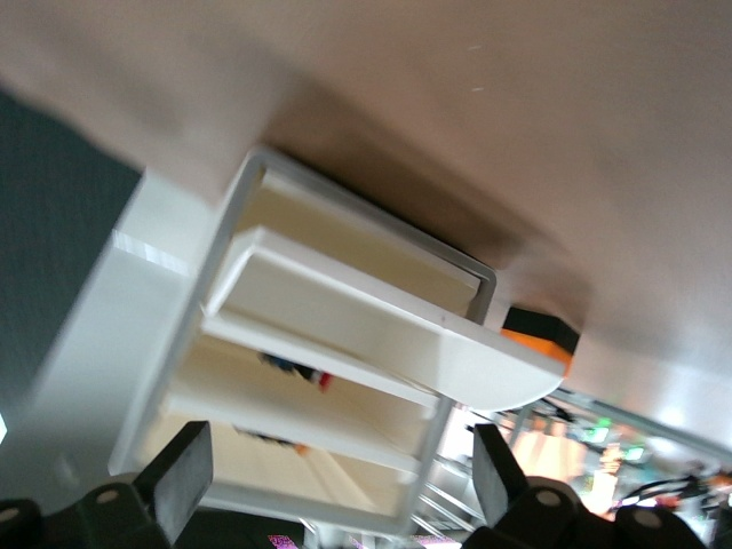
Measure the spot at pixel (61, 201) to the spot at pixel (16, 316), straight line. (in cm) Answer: About 67.4 centimetres
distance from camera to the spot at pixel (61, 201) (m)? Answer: About 2.481 metres
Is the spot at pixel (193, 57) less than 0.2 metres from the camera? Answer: No
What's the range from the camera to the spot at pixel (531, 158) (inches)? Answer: About 9.5 inches
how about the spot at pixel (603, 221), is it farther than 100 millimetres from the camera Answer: Yes
